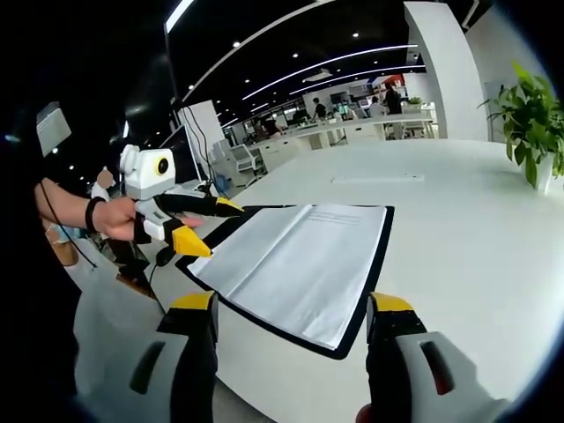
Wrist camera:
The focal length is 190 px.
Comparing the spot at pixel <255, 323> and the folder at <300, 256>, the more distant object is the folder at <300, 256>.
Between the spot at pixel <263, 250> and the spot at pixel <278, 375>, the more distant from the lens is the spot at pixel <263, 250>.
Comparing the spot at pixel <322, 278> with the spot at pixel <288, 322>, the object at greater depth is the spot at pixel <322, 278>.
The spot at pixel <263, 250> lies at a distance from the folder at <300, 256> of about 85 mm.
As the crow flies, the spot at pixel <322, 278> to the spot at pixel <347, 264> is 43 mm.
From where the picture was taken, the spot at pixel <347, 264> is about 260 mm away.
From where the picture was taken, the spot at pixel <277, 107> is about 5021 mm away.
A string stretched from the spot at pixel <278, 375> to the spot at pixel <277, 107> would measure 5996 mm.
